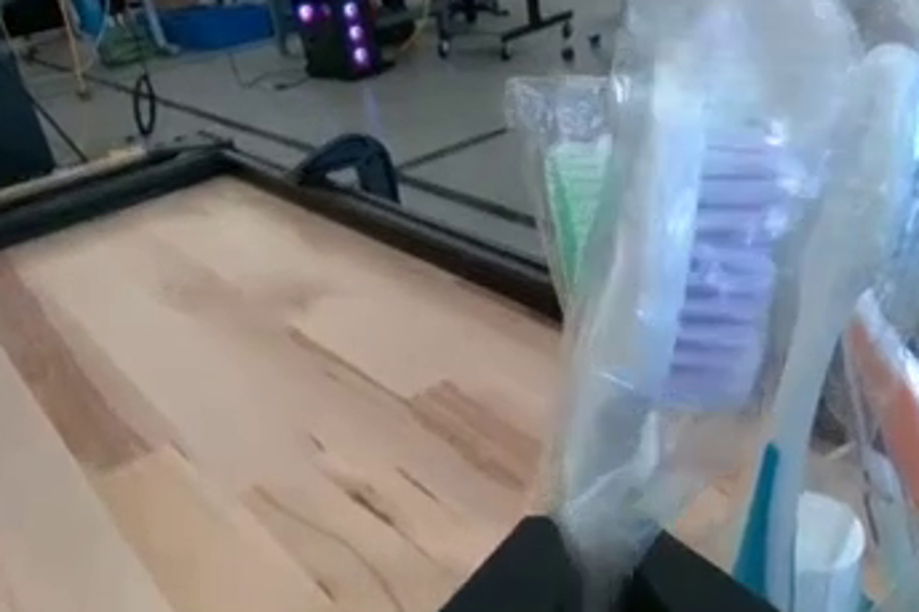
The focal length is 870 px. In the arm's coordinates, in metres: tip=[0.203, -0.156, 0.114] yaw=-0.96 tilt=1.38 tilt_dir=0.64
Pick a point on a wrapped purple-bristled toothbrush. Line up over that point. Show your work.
Wrapped purple-bristled toothbrush: at (719, 217)
Where the gripper would land: (589, 550)
Gap right in the image ≈ 0.023 m
Gap up in the image ≈ 0.031 m
Image right, in the arm's axes = (cos(yaw), sin(yaw)) = (cos(-0.96), sin(-0.96)) = (0.574, -0.819)
Image up, in the arm's axes = (-sin(yaw), cos(yaw)) = (0.819, 0.574)
Move = gap right × image right + gap up × image up = 0.023 × (0.574, -0.819) + 0.031 × (0.819, 0.574) = (0.039, -0.001) m
Target = tip + move = (0.203, -0.156) + (0.039, -0.001) = (0.242, -0.157) m
Distance to move = √(0.039² + (-0.001)²) = 0.039 m
Lined up before the move (within 0.02 m)? 0.039 ≥ 0.02, so no
